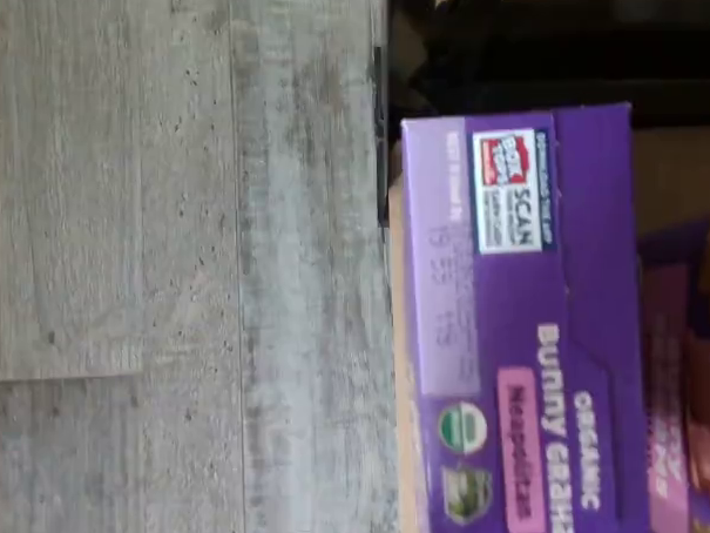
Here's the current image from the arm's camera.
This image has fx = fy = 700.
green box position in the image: No green box in this image.
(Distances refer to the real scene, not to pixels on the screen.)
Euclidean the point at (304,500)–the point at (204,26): 11 inches.
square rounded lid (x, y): Square rounded lid not visible.
